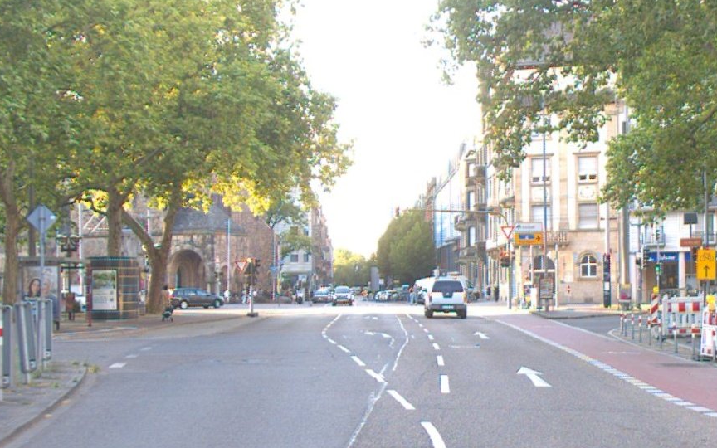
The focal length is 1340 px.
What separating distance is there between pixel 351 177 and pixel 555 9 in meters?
44.5

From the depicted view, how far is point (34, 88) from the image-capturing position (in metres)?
42.8

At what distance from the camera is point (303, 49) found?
77.8 metres

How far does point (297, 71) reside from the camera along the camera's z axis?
65256mm

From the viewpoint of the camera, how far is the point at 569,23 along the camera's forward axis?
122ft

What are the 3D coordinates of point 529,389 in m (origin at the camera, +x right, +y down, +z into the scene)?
(2.56, 2.37, 19.88)

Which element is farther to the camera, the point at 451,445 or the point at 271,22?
the point at 271,22

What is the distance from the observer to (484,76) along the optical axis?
120 ft

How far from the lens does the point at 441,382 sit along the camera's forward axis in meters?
21.1

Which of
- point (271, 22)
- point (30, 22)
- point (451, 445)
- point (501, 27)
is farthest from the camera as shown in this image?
point (271, 22)

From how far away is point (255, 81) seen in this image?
174ft

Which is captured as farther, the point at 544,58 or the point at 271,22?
the point at 271,22

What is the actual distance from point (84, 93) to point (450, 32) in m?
18.2

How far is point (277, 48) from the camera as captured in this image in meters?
75.7

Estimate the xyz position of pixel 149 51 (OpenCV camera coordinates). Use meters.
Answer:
(-7.57, -6.01, 50.25)

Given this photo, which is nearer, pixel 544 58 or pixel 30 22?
pixel 544 58

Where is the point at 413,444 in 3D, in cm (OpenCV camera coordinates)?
(54, 209, 1327)

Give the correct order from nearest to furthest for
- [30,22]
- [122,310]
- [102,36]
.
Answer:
[30,22]
[102,36]
[122,310]

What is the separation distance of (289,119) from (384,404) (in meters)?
47.3

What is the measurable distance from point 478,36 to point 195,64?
30.1 metres

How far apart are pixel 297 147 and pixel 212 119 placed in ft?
14.2

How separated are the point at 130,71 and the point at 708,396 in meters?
32.1

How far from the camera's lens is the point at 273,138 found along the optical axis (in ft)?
209
